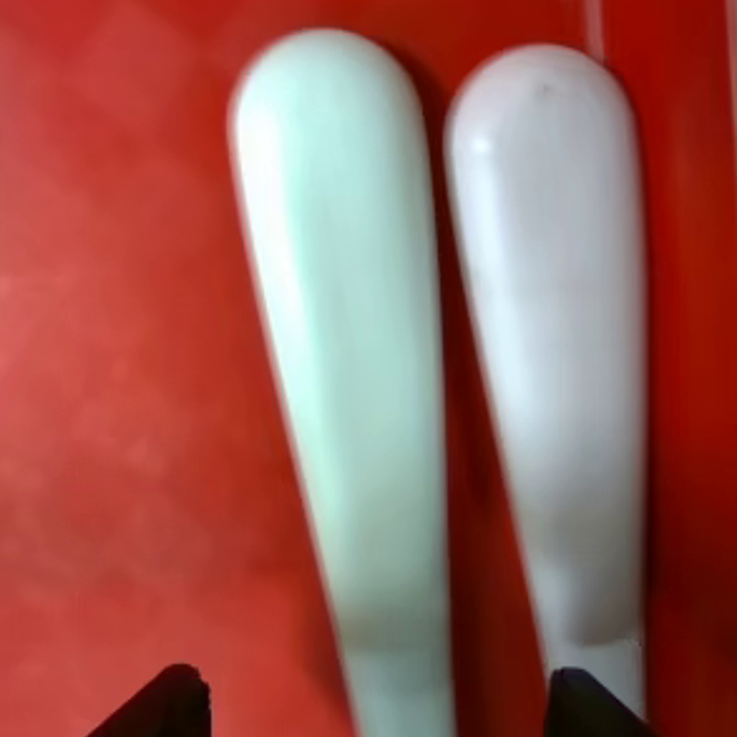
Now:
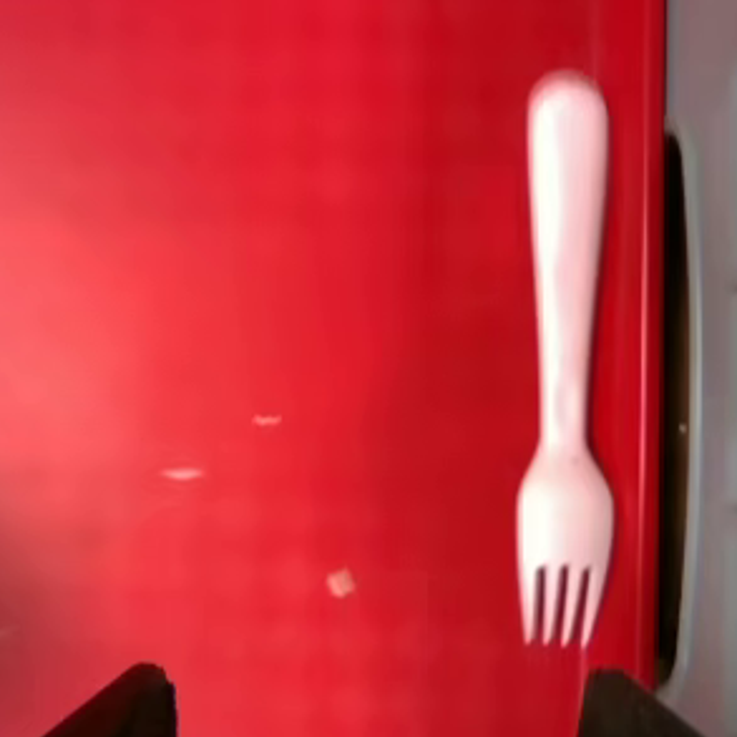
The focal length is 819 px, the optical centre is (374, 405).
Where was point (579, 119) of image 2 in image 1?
[562, 148]
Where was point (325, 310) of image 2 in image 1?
[95, 628]
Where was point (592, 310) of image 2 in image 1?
[640, 575]
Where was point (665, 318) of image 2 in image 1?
out of view
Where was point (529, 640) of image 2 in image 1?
out of view
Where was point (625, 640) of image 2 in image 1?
out of view
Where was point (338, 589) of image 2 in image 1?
out of view
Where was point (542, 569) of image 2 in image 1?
out of view
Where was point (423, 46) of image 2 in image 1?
[172, 10]
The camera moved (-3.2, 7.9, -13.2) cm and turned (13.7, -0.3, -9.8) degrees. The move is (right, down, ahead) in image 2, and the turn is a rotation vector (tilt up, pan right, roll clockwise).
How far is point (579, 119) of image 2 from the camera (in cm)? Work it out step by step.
Match in image 1: (562, 148)
Lens distortion: small
Corrected for the turn = (562, 148) rotated by (-13.7, 0.3, 9.8) degrees = (582, 385)
Parallax in y = 385 - 119 = 266 px
Pixels from centre = 385 - 405 = -20 px
Depth = (focal length × move down - pixels from centre × move ahead) / parallax = (819 × 7.9 - (-20) × (-13.2)) / 266 = (6470.1 - 264) / 266 = 6206.1 / 266 = 23.3 cm
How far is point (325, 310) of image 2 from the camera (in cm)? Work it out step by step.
Match in image 1: (95, 628)
Lens distortion: small
Corrected for the turn = (95, 628) rotated by (-13.7, 0.3, 9.8) degrees = (19, 798)
Parallax in y = 798 - 310 = 488 px
Pixels from centre = 798 - 405 = 393 px
Depth = (focal length × move down - pixels from centre × move ahead) / parallax = (819 × 7.9 - 393 × (-13.2)) / 488 = (6470.1 - (-5187.6)) / 488 = 11657.7 / 488 = 23.9 cm
